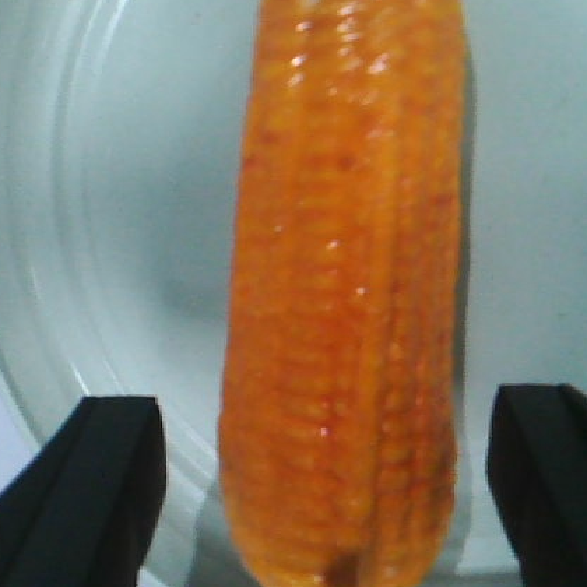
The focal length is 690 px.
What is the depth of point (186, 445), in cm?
16.7
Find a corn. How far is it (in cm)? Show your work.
Position in the image: (337, 425)
Opposite edges: (234, 267), (456, 273)
Span in the image = sqrt((456 - 234)^2 + (273 - 267)^2) = 222 px
Real span: about 4.0 cm
Depth = focal length * real span / span in the image = 690 * 4.0 / 222 = 12.4 cm
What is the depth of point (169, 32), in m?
0.158
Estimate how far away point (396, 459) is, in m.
0.116
